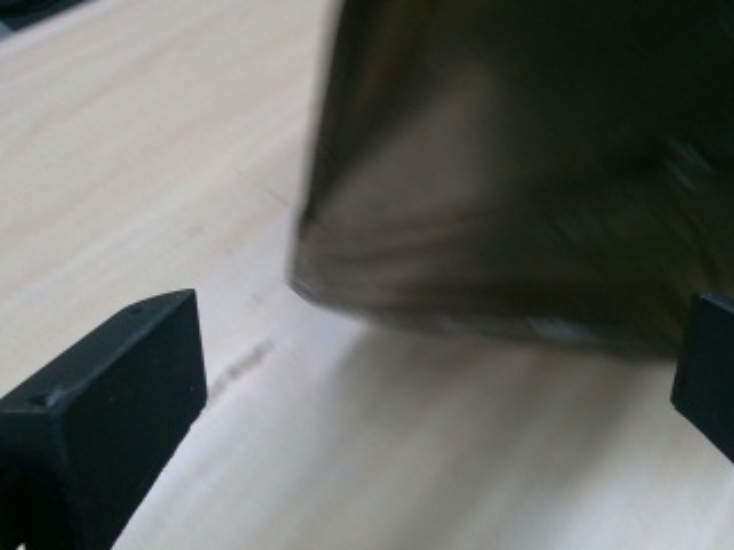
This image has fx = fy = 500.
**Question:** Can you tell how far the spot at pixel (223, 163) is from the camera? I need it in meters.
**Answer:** Close to 0.301 m.

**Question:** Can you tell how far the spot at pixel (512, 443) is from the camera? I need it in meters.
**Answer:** Close to 0.200 m.

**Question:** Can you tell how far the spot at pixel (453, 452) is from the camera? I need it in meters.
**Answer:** Close to 0.199 m.

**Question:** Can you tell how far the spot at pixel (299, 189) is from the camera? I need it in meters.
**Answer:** Close to 0.286 m.

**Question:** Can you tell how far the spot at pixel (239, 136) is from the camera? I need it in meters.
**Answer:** Close to 0.314 m.

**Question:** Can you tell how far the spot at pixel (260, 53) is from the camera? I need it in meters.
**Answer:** Close to 0.363 m.

